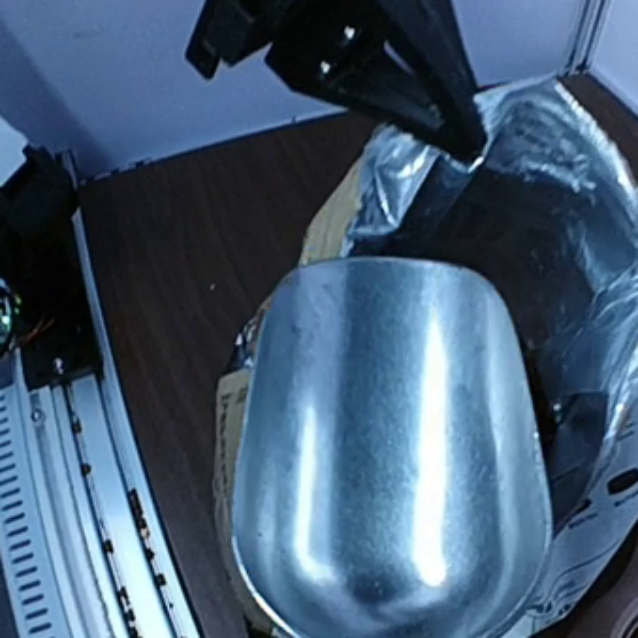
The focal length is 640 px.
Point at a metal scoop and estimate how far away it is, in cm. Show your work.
Location: (396, 512)
Edge pixels: (234, 540), (550, 540)
Apparent size = 550 - 234 = 316 px
Real size: about 5.7 cm
Distance from the camera = focal length * real size / apparent size = 640 * 5.7 / 316 = 11.5 cm
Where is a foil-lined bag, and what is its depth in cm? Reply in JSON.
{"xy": [550, 219], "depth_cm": 26.9}
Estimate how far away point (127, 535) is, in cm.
42.4
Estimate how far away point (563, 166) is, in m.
0.248
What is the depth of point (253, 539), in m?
0.107
